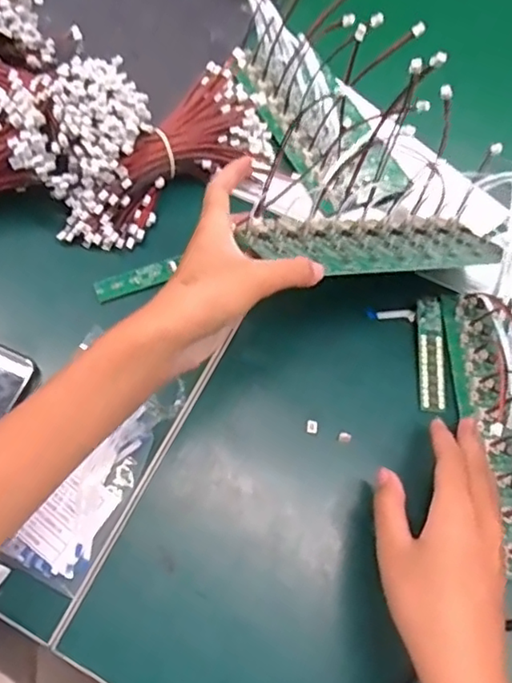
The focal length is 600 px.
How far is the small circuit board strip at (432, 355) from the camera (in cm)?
43.2
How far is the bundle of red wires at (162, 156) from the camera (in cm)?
47.9
